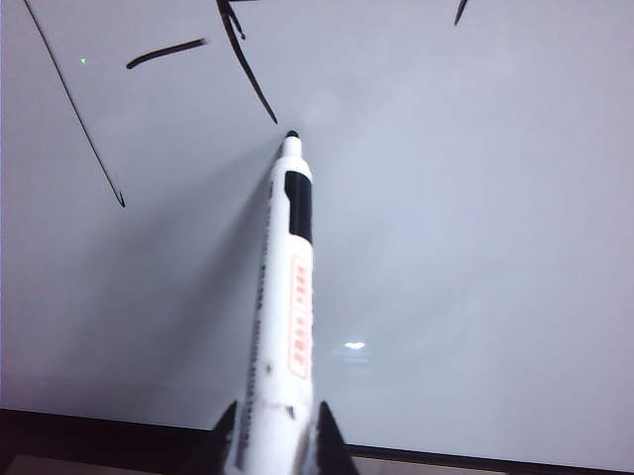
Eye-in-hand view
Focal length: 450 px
**The marker pen located at <286, 307> closer than point <590, 338>?**
Yep.

**Which of the two, point <145, 357> or point <475, 172>, is further from the camera? Reply in plain English.**
The farther one is point <145, 357>.

**Point <321, 433> is how far from the camera? Reply in plain English.**
The depth is 3.4 inches.

